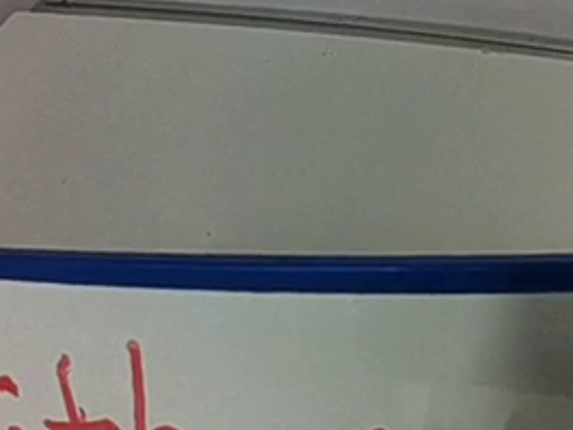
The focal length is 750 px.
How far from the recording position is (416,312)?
122mm

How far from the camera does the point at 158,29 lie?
1.979 ft

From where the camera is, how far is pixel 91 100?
558mm

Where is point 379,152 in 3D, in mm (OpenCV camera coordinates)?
(55, -37, 435)

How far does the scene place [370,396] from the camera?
0.424ft

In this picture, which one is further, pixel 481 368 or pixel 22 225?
pixel 22 225

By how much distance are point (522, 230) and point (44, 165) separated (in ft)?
1.095

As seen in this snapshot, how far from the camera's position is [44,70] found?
0.613 metres

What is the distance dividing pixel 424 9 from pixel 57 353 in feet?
1.454

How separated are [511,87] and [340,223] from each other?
0.144m

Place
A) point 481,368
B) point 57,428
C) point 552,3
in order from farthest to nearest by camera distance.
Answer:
point 552,3
point 57,428
point 481,368

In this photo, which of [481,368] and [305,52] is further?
[305,52]

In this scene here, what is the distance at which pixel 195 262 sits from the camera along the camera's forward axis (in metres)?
0.130

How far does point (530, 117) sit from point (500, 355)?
12.98 inches

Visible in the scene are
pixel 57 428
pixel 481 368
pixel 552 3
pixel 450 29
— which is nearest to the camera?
pixel 481 368

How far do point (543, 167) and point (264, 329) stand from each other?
11.92 inches

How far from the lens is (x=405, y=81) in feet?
1.558

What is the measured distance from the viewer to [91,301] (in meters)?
0.139

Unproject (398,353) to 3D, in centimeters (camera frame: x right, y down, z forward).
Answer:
(1.9, 2.4, 12.5)

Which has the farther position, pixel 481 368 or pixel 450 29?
pixel 450 29

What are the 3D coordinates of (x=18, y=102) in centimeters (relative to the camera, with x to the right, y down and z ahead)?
(-22.4, -8.9, 58.8)

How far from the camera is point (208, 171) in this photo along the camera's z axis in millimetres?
465

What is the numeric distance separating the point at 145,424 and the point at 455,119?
0.334m
